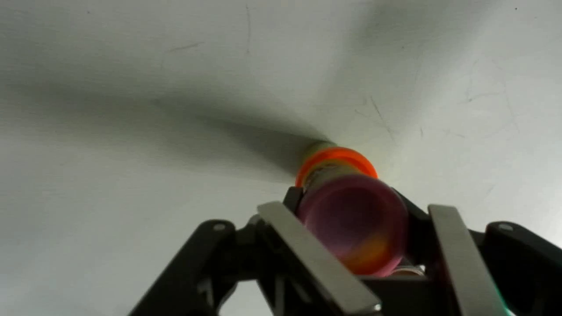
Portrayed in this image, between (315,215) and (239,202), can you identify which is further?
(239,202)

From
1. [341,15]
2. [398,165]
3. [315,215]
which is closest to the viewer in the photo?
[315,215]

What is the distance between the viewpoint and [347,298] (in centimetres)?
7.5

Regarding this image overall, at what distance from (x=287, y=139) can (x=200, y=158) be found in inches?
2.69

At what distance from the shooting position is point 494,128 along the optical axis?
24.3 cm

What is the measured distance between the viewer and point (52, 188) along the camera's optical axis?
0.821 feet

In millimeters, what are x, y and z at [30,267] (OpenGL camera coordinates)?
(-208, -90, -267)

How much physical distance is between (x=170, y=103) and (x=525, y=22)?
0.843 ft

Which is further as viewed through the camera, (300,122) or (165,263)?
(165,263)

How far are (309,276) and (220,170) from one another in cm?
17.4

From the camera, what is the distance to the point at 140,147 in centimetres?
24.3

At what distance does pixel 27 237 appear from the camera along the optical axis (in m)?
0.260

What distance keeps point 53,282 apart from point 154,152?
5.79 inches

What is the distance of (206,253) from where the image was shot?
9.8 centimetres

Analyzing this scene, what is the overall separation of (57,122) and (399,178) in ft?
0.858

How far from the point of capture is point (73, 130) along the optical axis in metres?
0.239

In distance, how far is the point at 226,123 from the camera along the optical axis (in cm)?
24.0

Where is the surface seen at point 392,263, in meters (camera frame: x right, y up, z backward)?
(0.045, -0.042, -0.131)

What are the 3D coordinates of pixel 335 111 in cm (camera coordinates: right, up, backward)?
(4.0, 3.6, -23.8)

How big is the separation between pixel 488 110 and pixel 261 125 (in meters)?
0.170

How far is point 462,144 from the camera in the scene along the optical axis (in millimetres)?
246

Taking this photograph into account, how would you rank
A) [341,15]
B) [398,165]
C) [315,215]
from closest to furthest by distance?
[315,215] → [341,15] → [398,165]

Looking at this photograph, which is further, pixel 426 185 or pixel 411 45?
pixel 426 185
